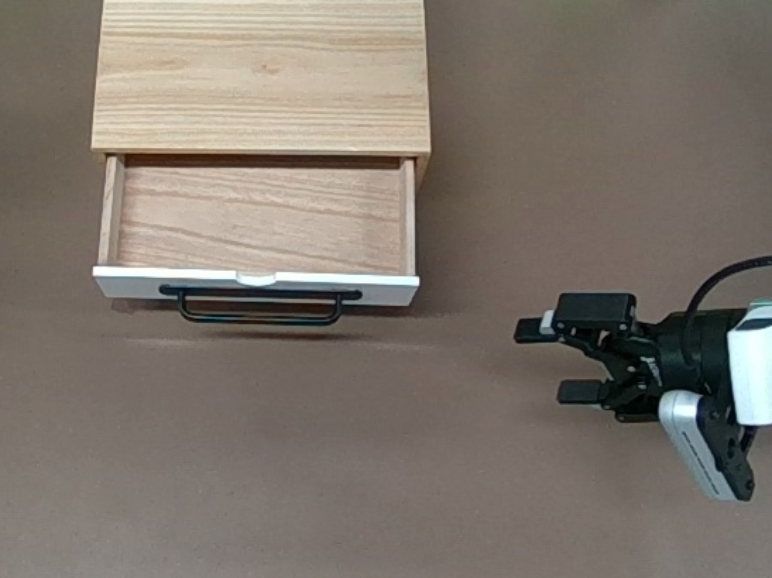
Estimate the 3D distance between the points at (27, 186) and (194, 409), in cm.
35.8
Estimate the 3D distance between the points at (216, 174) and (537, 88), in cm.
46.8
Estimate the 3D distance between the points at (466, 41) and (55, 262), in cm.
61.4
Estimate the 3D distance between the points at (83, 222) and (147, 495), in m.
0.346
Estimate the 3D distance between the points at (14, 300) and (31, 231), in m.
0.092
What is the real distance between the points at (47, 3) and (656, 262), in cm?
86.1
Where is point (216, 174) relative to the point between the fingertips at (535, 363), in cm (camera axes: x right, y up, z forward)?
-28.7, 19.1, 22.7
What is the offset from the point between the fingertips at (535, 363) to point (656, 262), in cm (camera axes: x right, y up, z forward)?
24.6, 9.4, 32.8
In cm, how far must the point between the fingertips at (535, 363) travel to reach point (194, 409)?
42.5
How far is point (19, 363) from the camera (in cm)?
108.7
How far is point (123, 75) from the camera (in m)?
0.965
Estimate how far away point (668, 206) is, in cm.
114.8
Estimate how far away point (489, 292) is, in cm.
111.5
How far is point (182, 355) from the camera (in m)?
1.092
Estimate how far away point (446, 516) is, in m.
1.030
